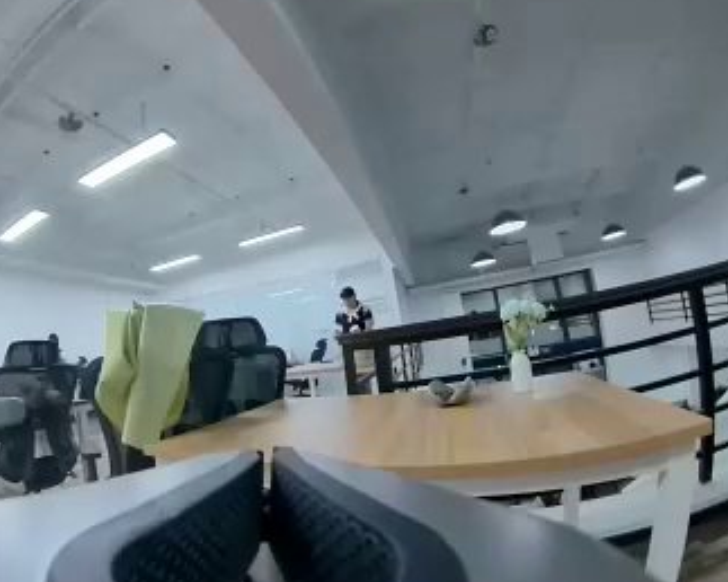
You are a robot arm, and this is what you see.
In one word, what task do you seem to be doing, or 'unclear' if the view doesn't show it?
Unclear
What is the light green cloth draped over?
An office chair
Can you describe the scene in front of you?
You are in a bright, open office with white walls, ceiling lights and several black office chairs. In front of your gripper is a wooden table with white legs, holding flowers in a vase and a small dish-like object. A black railing runs beyond the table, and a person stands in the background.
Compute the depth of point x=70, y=118 in camera coordinates. I need it in meters.
1.85
Let me know the depth of the vase seen at x=517, y=359. I need it in meters.
1.09
